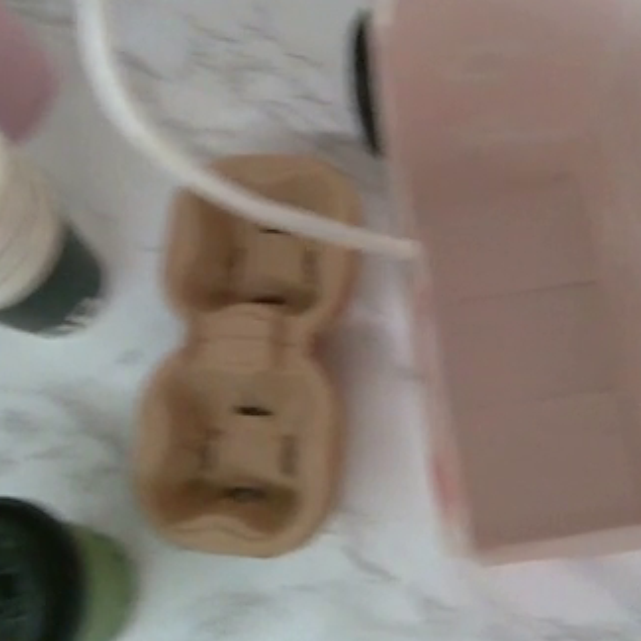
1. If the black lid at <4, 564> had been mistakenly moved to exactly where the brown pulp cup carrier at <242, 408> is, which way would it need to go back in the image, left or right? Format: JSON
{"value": "left"}
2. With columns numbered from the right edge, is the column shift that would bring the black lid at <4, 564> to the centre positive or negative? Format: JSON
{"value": "negative"}
